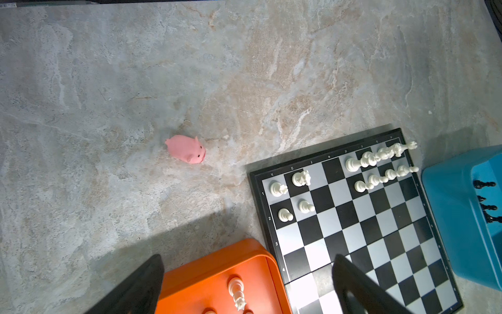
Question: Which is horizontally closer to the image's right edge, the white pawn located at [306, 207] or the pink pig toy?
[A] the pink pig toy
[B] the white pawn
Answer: [B]

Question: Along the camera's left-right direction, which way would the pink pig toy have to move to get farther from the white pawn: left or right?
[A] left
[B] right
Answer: [A]

